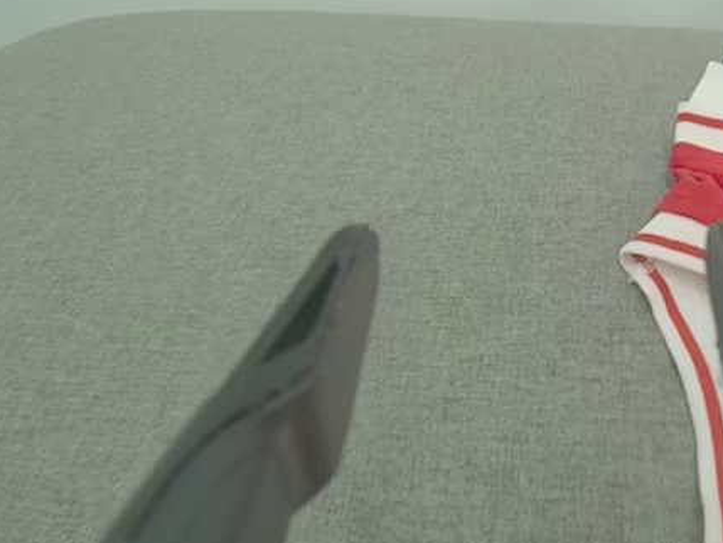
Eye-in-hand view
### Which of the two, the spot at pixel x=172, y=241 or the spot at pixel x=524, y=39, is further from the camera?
the spot at pixel x=524, y=39

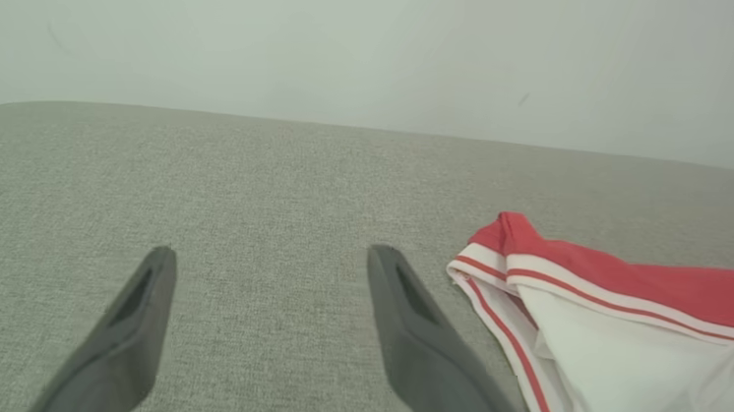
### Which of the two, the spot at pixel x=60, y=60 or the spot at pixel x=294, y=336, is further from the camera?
the spot at pixel x=60, y=60

